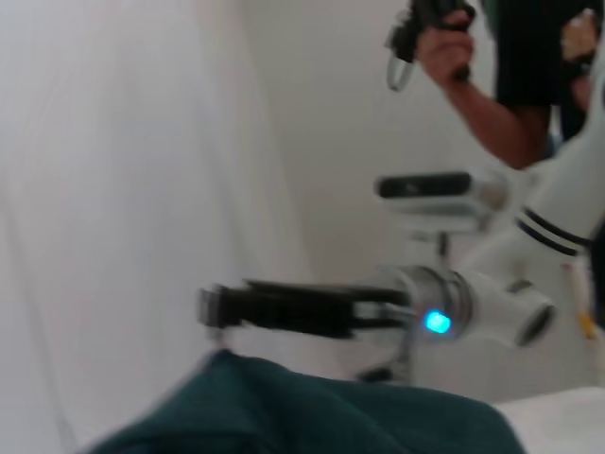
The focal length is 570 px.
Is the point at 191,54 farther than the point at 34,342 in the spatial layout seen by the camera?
Yes

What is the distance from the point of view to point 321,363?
157.3 centimetres

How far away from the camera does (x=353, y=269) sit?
169.0cm

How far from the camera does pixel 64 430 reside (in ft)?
2.07

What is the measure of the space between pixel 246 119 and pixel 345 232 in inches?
17.28

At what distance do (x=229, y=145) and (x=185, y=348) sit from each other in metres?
0.59

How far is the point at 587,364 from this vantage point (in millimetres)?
1557

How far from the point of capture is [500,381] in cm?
160.0

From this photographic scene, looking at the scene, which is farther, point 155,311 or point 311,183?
point 311,183

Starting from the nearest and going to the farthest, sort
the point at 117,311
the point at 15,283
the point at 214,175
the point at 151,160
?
the point at 15,283 → the point at 117,311 → the point at 151,160 → the point at 214,175

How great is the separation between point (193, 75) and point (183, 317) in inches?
23.23

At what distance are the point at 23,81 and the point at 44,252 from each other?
22.3cm

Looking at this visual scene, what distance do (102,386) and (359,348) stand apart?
3.546 ft

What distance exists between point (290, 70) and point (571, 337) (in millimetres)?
1092

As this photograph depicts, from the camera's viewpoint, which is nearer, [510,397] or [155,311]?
[155,311]

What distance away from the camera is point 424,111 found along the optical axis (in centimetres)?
164.8

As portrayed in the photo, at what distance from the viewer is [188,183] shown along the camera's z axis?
1.09 meters

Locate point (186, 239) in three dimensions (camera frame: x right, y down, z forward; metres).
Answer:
(-0.194, 0.018, 1.018)

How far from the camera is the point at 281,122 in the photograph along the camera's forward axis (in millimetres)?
1737

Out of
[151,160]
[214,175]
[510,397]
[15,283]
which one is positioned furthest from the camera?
[510,397]

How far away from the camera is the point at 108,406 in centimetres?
70.8

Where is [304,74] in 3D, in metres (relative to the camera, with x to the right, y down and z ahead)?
(0.026, -0.463, 1.721)

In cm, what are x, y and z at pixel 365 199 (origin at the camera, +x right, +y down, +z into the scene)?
(20.2, -8.9, 168.3)
